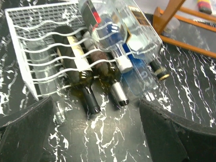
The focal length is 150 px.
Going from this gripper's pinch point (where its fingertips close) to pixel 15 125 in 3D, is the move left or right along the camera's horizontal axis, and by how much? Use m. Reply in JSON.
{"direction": "left", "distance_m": 0.039}

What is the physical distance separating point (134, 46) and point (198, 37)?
1.570ft

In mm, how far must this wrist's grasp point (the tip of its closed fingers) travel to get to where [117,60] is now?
227

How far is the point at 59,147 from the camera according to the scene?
14.61 inches

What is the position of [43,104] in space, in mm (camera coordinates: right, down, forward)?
(-54, 20, 119)

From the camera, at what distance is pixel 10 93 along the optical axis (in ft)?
1.301

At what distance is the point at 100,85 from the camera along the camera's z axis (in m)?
0.479

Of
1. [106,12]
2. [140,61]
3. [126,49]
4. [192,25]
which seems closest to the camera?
[106,12]

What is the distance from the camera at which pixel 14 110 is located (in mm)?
381

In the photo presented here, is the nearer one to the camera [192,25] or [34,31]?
[34,31]

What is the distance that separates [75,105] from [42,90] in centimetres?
10.5

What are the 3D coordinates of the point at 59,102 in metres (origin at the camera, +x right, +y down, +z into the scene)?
(-0.138, 0.061, 0.405)

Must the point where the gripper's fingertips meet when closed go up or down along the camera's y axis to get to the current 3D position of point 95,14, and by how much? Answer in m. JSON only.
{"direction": "up", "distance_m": 0.182}

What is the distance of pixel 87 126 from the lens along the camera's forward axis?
1.351ft

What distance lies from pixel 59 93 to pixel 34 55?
0.428 ft

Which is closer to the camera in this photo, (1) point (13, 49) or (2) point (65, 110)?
(2) point (65, 110)

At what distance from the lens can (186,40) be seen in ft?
2.229

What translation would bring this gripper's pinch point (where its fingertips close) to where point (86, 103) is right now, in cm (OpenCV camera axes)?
(-5.3, 5.0, 29.1)

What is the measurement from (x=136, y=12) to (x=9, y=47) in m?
0.414

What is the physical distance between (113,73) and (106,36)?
4.44 inches

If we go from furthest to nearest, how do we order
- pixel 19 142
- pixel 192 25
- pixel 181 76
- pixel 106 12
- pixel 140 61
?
pixel 192 25, pixel 181 76, pixel 140 61, pixel 106 12, pixel 19 142

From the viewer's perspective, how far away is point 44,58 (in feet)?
1.342

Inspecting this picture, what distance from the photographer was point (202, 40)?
706mm

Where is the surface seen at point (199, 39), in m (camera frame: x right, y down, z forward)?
(0.422, -0.192, 0.704)

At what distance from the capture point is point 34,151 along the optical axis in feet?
0.339

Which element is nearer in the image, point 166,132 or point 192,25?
point 166,132

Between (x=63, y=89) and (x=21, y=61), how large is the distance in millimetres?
158
